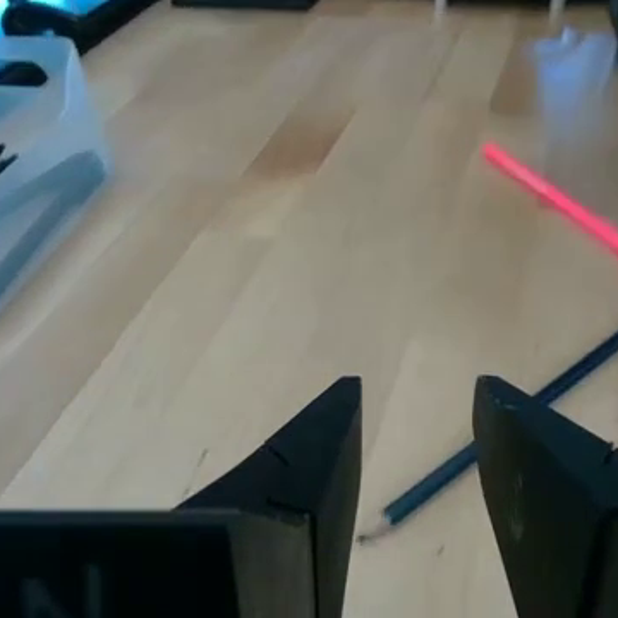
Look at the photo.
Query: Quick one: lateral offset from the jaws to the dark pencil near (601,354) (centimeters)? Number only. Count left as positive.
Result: -9.3
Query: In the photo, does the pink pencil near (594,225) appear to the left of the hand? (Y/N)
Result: N
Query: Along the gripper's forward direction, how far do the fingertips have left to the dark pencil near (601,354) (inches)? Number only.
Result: 5.1
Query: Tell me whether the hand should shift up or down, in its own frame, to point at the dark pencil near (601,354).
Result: down
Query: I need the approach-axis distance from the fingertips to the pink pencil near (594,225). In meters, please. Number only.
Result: 0.206
